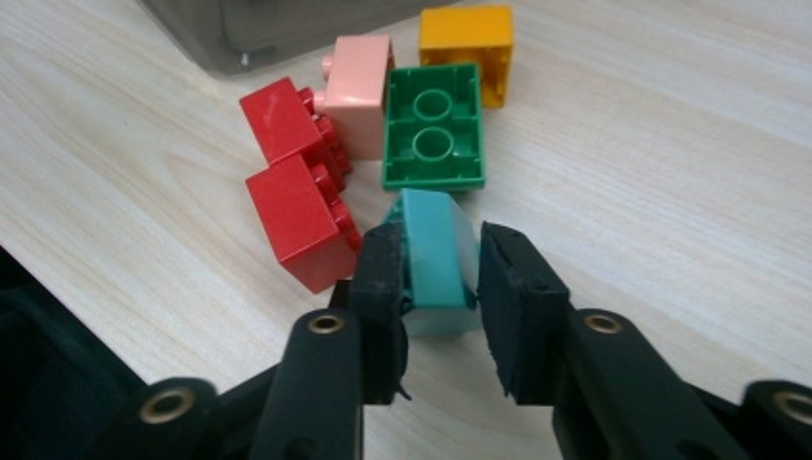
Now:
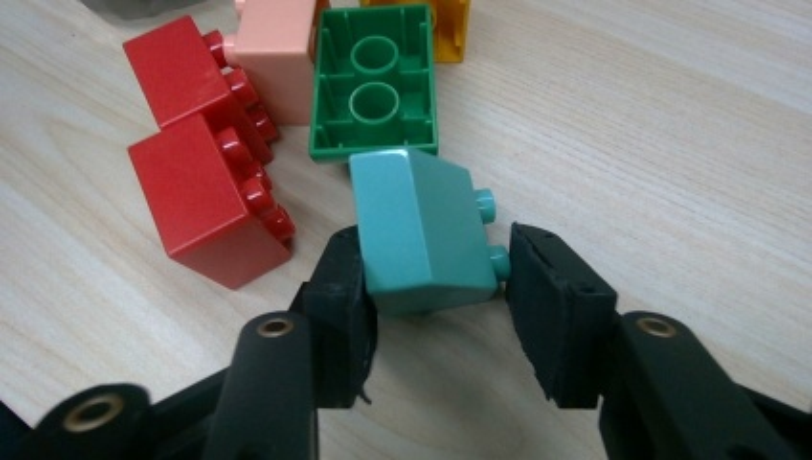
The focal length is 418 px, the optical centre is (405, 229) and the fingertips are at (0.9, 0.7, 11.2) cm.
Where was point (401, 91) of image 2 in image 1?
[453, 133]
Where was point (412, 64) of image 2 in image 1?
[462, 110]
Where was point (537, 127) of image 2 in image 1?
[568, 162]
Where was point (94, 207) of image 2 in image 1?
[203, 225]
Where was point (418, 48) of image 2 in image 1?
[467, 98]
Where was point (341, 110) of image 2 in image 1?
[404, 148]
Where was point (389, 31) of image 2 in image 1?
[444, 85]
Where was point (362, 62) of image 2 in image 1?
[422, 110]
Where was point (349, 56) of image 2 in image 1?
[412, 106]
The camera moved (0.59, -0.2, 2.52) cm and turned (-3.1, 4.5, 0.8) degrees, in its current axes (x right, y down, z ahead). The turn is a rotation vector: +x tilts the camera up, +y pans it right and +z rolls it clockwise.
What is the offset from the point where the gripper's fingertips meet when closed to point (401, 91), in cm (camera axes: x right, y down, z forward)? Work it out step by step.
Same point in image 1: (453, 133)
Lens distortion: small
With the camera's turn undone = (453, 133) rotated by (3.1, -4.5, -0.8) degrees = (419, 109)
Parallax in x = 419 - 401 = 18 px
Pixels from centre = 419 - 405 = 14 px
Depth = (focal length * move right - pixels from centre * move ahead) / parallax = (418 * 0.59 - 14 * 2.52) / 18 = (246.62 - 35.28) / 18 = 211.34 / 18 = 11.7 cm
Right of the camera = (x - centre x) * depth / focal length = (401 - 405) * 11.7 / 418 = -0.1 cm
Down from the camera = (y - centre y) * depth / focal length = (91 - 229) * 11.7 / 418 = -3.9 cm
Offset = (right, down, depth) - fingertips = (-0.1, -3.9, 11.7) - (0.9, 0.7, 11.2) = (-1.0, -4.6, 0.5) cm
Between the fingers? no
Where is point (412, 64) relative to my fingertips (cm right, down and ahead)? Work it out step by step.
Same point in image 1: (462, 110)
Lens distortion: small
With the camera's turn undone = (462, 110) rotated by (3.1, -4.5, -0.8) degrees = (428, 86)
Parallax in y = 86 - 64 = 22 px
Pixels from centre = 86 - 229 = -143 px
Depth = (focal length * move down - pixels from centre * move ahead) / parallax = (418 * (-0.2) - (-143) * 2.52) / 22 = (-83.6 - (-360.36)) / 22 = 276.76 / 22 = 12.6 cm
Right of the camera = (x - centre x) * depth / focal length = (412 - 405) * 12.6 / 418 = 0.2 cm
Down from the camera = (y - centre y) * depth / focal length = (64 - 229) * 12.6 / 418 = -5.0 cm
Offset = (right, down, depth) - fingertips = (0.2, -5.0, 12.6) - (0.9, 0.7, 11.2) = (-0.7, -5.7, 1.4) cm
Between the fingers? no
